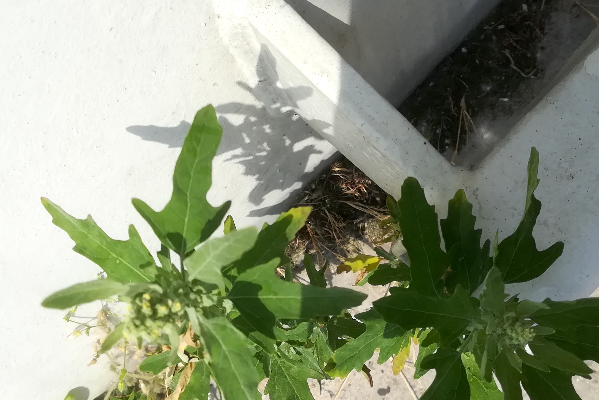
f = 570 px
would the serrated leaf at (190, 190) be more than 20 millimetres across
Answer yes or no.
Yes
Can you tell how far the serrated leaf at (190, 190) is from the camera, in millimetres?
267
how far away is the green flower cluster at (163, 312) from the camera in this shot
Give it in millimetres.
256
Sanity check: how long is the green flower cluster at (163, 312) really, in millimetres?
42
The green flower cluster at (163, 312) — how wide is it in reality, in millimetres?
28
